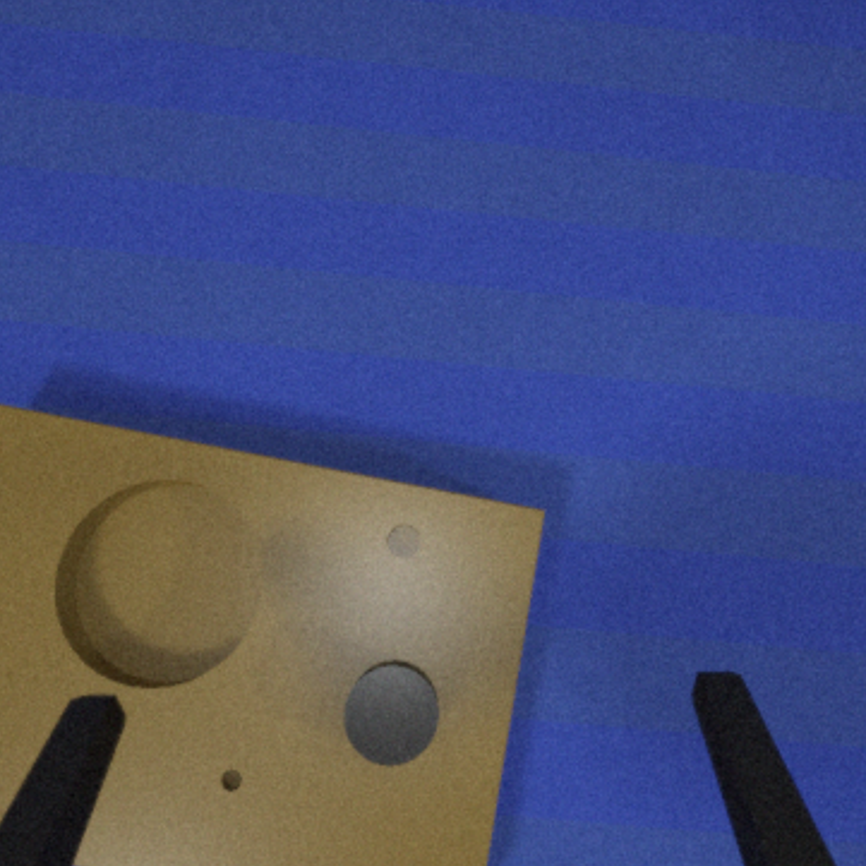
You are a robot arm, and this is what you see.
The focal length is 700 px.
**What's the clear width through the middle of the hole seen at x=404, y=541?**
0.3 inches

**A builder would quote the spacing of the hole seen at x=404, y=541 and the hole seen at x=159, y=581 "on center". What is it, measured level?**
2.3 inches

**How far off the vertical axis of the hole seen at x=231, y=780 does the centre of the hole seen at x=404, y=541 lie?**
2.5 inches

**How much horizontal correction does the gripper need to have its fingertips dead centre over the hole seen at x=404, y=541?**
1.1 inches

